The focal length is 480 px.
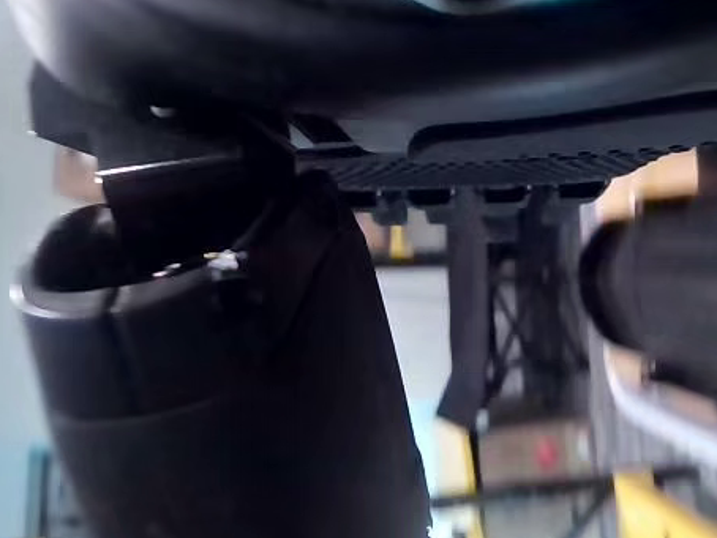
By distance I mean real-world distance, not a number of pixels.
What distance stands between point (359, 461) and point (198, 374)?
28 millimetres

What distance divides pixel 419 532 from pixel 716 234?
0.941ft

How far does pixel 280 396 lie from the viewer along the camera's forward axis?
57 millimetres

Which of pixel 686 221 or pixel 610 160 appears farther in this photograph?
pixel 686 221

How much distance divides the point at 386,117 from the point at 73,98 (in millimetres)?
40

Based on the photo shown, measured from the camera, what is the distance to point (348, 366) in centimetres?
6.6

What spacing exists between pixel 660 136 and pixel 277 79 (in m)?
0.053

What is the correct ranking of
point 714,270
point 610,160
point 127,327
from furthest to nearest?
point 714,270, point 610,160, point 127,327

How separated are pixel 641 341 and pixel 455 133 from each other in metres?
0.344

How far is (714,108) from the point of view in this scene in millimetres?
56

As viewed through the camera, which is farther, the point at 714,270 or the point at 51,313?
the point at 714,270

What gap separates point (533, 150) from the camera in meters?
0.072

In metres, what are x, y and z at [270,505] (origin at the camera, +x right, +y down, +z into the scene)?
(-0.010, 0.028, 0.058)

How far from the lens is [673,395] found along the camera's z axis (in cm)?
36.7

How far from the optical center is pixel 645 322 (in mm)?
335

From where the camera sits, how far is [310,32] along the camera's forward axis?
0.052 m

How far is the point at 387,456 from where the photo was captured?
0.074m

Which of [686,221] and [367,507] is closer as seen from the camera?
[367,507]

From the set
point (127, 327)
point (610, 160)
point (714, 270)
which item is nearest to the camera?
point (127, 327)

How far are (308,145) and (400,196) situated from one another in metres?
0.031

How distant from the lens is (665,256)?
1.020 ft

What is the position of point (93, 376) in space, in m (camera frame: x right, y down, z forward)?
(-0.026, 0.011, 0.051)

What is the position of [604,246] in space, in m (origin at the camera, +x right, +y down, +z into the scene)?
(0.208, -0.018, 0.381)
